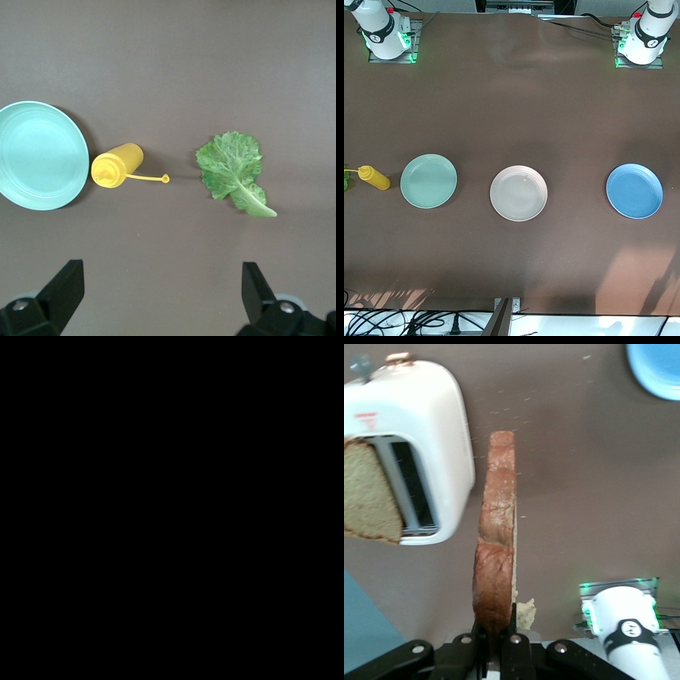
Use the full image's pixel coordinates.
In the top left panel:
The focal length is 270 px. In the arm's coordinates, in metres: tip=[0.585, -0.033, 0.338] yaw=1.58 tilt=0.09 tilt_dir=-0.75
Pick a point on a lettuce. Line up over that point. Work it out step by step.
Lettuce: at (232, 171)
Spot straight below the gripper: (186, 168)
Gap right in the picture ≈ 0.081 m
Gap up in the picture ≈ -0.003 m
Picture right, in the arm's axes = (cos(yaw), sin(yaw)) = (cos(1.58), sin(1.58)) = (-0.009, 1.000)
Picture up, in the arm's axes = (-sin(yaw), cos(yaw)) = (-1.000, -0.009)
Move = gap right * picture right + gap up * picture up = 0.081 * (-0.009, 1.000) + (-0.003) * (-1.000, -0.009) = (0.002, 0.081) m
Goal = tip + move = (0.585, -0.033) + (0.002, 0.081) = (0.587, 0.048) m
Length of the move = sqrt(0.002^2 + 0.081^2) = 0.081 m
Lined up before moving (within 0.02 m)? 0.081 >= 0.02, so no
